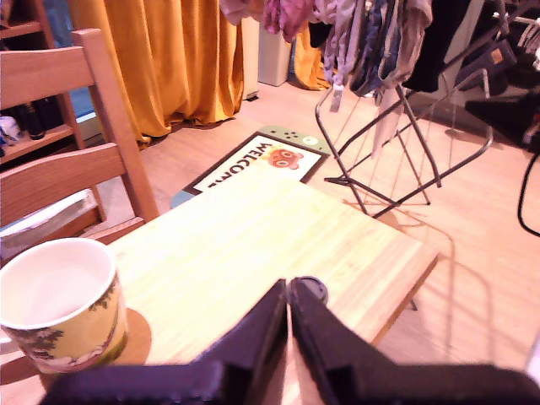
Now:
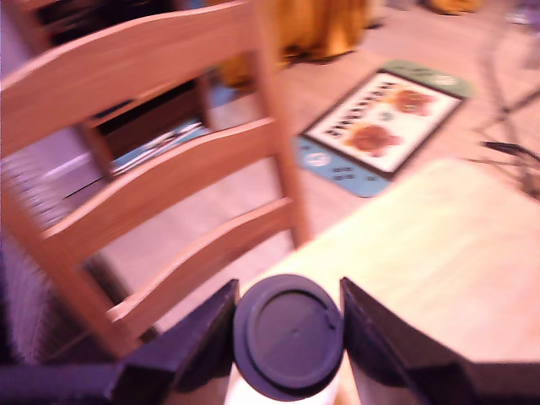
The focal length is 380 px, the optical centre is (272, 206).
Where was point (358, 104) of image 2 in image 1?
[239, 161]
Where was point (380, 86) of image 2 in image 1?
[258, 146]
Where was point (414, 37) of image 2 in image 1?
[284, 107]
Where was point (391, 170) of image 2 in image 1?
hidden
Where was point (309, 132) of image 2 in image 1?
[195, 186]
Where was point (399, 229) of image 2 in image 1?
[210, 213]
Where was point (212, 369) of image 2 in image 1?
on the gripper
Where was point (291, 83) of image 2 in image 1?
[177, 145]
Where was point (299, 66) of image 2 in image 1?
[184, 130]
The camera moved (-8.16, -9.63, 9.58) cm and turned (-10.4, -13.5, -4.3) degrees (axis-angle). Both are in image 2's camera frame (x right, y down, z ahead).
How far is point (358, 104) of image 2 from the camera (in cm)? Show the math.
Match in image 1: (239, 161)
Lens distortion: small
Without the rotation = (239, 161) rotated by (10.4, 13.5, 4.3) degrees = (336, 89)
Disparity in x = 336 - 358 = -22 px
Pixels from centre = 336 - 272 = 64 px
Depth = (focal length * move right - pixels from centre * move ahead) / disparity = (380 * (-8.16) - 64 * 9.58) / (-22) = (-3100.8 - 613.12) / (-22) = -3713.92 / (-22) = 168.8 cm
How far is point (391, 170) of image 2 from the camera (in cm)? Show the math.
Match in image 1: hidden, so can't triangulate
Depth ~ 138.5 cm
